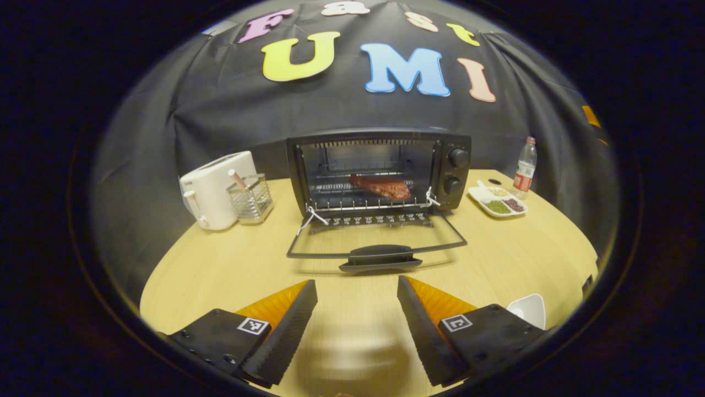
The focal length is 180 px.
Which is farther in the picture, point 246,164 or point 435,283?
point 246,164

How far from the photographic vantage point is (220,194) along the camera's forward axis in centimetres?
34.5

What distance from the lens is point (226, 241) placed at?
340 mm

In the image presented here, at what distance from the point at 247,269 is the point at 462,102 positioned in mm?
978

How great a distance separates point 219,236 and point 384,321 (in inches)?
17.38

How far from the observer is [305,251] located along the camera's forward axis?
312 mm

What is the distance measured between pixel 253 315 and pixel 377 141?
308 millimetres

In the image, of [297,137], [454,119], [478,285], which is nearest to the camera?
[478,285]

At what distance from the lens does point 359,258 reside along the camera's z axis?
0.779 ft

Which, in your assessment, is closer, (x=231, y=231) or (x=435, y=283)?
(x=435, y=283)

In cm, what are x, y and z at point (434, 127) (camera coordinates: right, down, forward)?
(33.4, -34.6, 61.1)

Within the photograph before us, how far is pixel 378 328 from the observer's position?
165 mm

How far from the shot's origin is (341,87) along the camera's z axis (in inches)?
21.10

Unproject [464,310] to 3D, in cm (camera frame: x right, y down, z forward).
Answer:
(6.9, 7.6, 7.2)

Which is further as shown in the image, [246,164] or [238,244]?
[246,164]

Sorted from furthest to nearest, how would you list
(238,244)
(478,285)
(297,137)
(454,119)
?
(454,119) → (238,244) → (297,137) → (478,285)

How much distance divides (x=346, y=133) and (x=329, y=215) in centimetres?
20.3

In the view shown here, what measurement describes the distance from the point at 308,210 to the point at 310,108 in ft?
1.53

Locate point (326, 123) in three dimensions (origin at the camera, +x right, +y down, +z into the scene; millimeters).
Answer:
(-100, -335, 608)

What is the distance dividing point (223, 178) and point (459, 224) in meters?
0.57

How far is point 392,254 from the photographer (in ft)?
0.78

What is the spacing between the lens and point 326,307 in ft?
0.66

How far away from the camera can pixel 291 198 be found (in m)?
0.53
